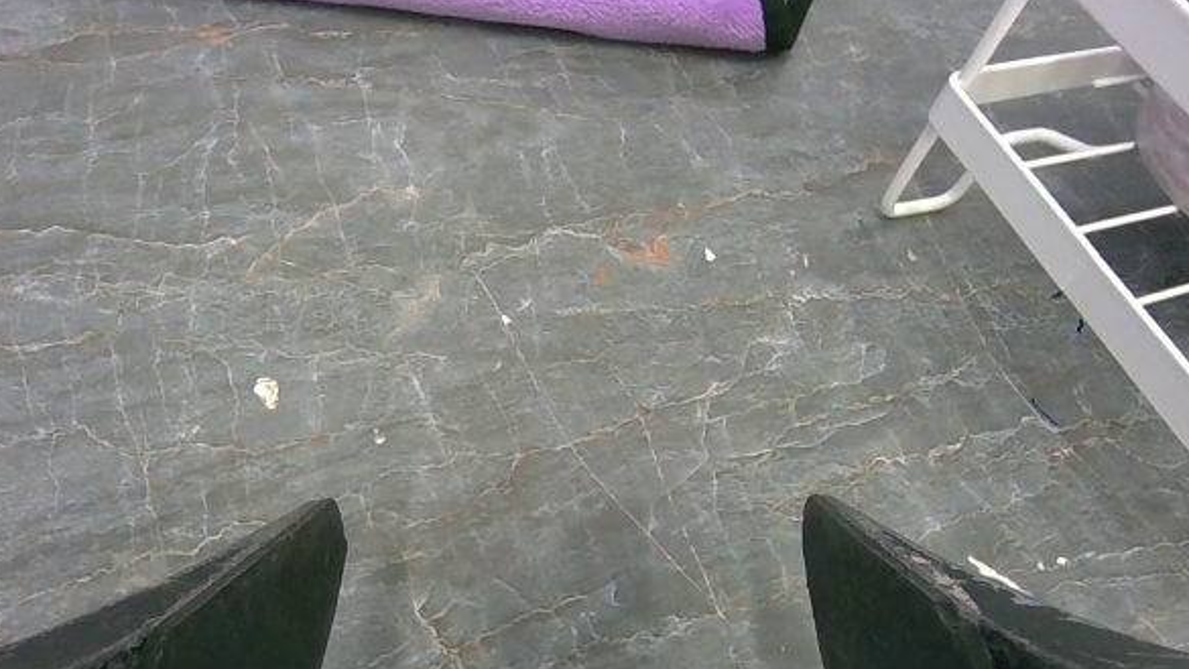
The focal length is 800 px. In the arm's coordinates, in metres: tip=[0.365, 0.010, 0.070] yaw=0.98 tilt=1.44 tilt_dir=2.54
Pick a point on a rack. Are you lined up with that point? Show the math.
Rack: at (1165, 39)
Where the gripper would land, going straight down: (552, 612)
Gap right in the image ≈ 0.125 m
Gap up in the image ≈ 0.095 m
Image right, in the arm's axes = (cos(yaw), sin(yaw)) = (cos(0.98), sin(0.98)) = (0.557, 0.830)
Image up, in the arm's axes = (-sin(yaw), cos(yaw)) = (-0.830, 0.557)
Move = gap right × image right + gap up × image up = 0.125 × (0.557, 0.830) + 0.095 × (-0.830, 0.557) = (-0.009, 0.157) m
New position = tip + move = (0.365, 0.010) + (-0.009, 0.157) = (0.356, 0.167) m
Length of the move = √((-0.009)² + 0.157²) = 0.157 m
Lined up (within 0.02 m)? 0.157 ≥ 0.02, so no
